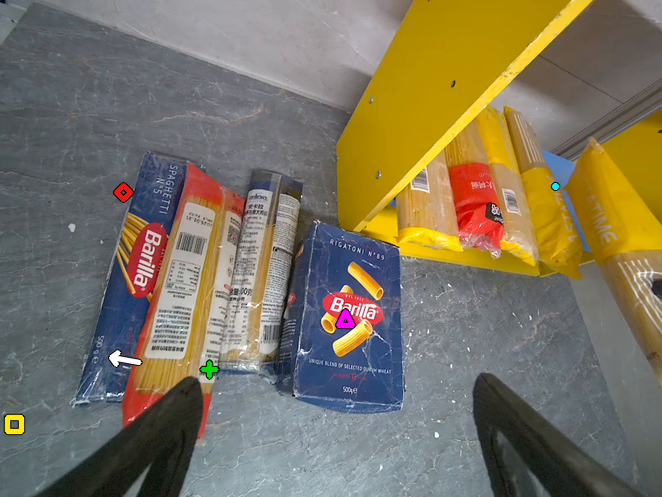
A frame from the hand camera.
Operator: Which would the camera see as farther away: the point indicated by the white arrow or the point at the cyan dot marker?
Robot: The point at the cyan dot marker.
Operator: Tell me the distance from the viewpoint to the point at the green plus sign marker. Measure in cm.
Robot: Maybe 30.2 cm.
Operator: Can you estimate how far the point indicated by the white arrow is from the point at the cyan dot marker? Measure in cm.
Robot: I'd say 59.5 cm.
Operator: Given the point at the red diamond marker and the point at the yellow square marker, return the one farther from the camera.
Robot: The point at the red diamond marker is deeper.
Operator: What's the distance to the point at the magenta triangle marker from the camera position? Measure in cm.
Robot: Maybe 32.9 cm.
